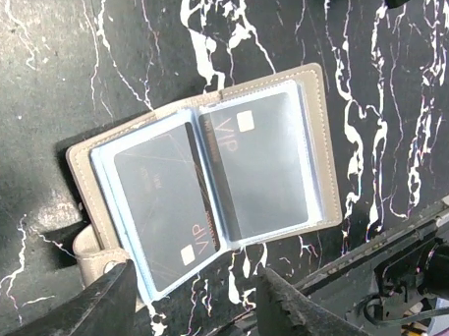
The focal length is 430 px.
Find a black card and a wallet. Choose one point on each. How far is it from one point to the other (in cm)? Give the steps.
Black card: at (159, 167), depth ≈ 22.9 cm
Wallet: at (205, 179), depth ≈ 25.3 cm
Gap in the image plane ≈ 2.6 cm
Depth gap = 25.3 - 22.9 = 2.4 cm
Straight-line distance = sqrt(gap in the image plane^2 + depth gap^2) = sqrt(2.6^2 + 2.4^2) = 3.5 cm
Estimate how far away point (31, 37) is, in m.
0.193
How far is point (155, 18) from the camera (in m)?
0.229
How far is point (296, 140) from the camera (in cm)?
24.7
